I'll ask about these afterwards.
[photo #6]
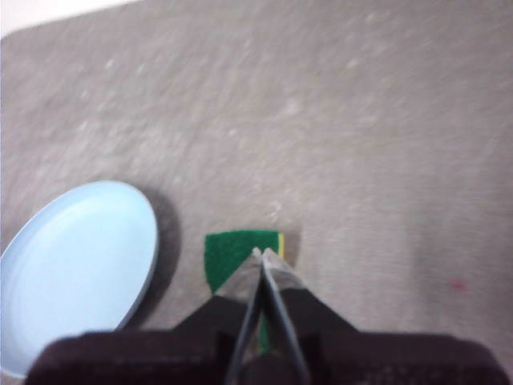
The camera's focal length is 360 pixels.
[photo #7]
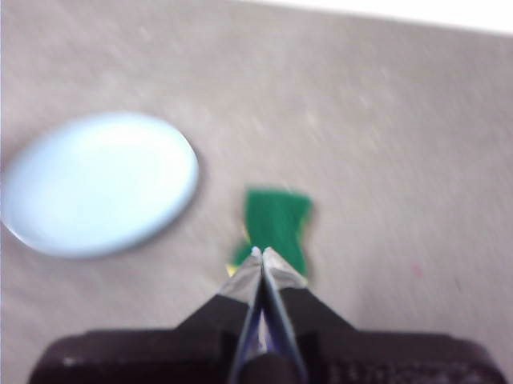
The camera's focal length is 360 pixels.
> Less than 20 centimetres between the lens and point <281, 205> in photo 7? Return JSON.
{"result": false}
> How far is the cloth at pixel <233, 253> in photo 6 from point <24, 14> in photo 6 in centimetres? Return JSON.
{"result_cm": 87.5}
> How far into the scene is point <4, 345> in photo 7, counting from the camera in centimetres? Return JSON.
{"result_cm": 30.9}
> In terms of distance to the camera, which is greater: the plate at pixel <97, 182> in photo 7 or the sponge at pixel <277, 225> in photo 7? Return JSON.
{"result": "plate"}
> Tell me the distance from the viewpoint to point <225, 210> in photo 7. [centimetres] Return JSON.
{"result_cm": 40.1}
